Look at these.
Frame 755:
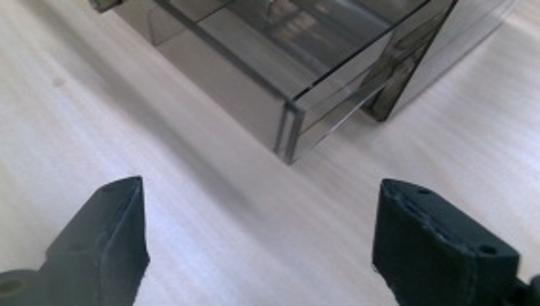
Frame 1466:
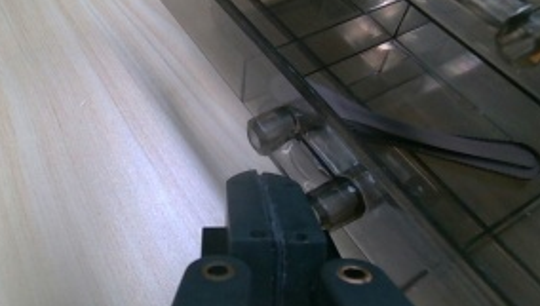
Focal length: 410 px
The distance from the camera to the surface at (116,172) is 6.2 in.
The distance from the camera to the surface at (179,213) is 5.9 in.
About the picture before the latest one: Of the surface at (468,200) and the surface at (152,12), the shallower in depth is the surface at (152,12).
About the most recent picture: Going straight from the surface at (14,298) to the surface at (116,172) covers 2.3 in.
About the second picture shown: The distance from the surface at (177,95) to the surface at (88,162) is 1.9 in.
